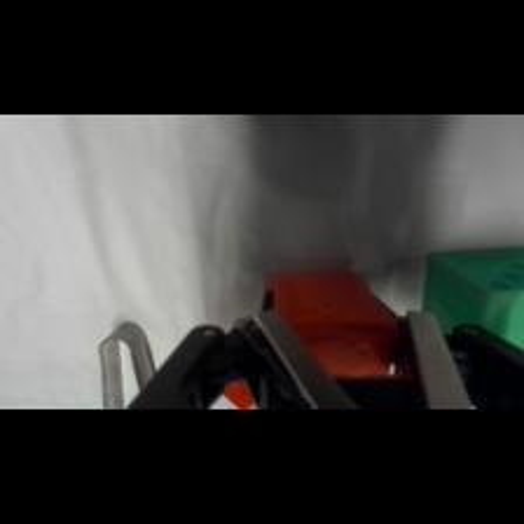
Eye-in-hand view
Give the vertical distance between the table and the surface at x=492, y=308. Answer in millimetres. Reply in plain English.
It's 48 millimetres up.
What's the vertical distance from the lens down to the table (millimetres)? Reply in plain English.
The camera is at 162 millimetres.
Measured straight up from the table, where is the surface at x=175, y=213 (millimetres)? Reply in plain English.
It's 0 millimetres up.
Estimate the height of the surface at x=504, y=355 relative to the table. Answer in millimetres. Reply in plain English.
It's 78 millimetres up.
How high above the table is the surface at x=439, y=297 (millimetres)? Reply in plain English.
It's 16 millimetres up.
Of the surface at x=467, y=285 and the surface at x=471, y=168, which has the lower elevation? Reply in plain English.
It's the surface at x=471, y=168.
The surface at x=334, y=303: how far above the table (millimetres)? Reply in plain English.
It's 45 millimetres up.
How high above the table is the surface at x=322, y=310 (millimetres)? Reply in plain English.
It's 50 millimetres up.
